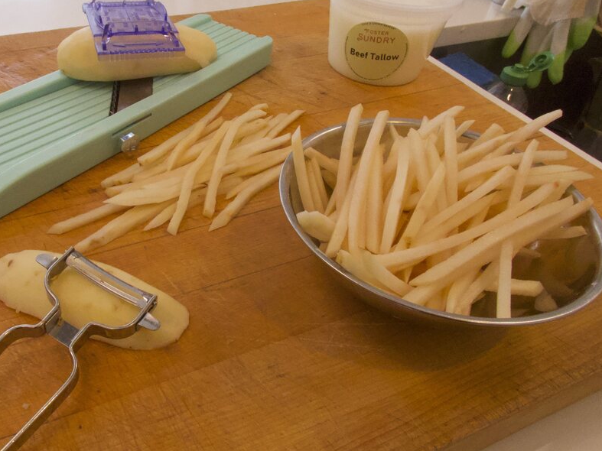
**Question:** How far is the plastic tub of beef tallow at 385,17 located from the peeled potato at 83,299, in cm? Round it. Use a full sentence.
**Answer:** distance from the plastic tub of beef tallow at 385,17 to the peeled potato at 83,299 is roughly 35 cm

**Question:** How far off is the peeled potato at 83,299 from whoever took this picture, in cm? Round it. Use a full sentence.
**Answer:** The distance between the lens and the peeled potato at 83,299 is 38 cm.

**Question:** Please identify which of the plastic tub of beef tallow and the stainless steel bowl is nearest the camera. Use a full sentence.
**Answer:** Comparing the plastic tub of beef tallow with the stainless steel bowl, the nearer to the camera is the stainless steel bowl.

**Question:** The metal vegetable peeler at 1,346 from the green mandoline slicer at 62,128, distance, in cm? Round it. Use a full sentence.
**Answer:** The distance separating the metal vegetable peeler at 1,346 and the green mandoline slicer at 62,128 is roughly 19 cm.

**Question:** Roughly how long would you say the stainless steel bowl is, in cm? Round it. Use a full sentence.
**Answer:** The maximum extent of the stainless steel bowl is roughly 18 cm.

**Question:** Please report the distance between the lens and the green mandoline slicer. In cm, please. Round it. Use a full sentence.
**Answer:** The green mandoline slicer has a depth from the camera of 49 cm.

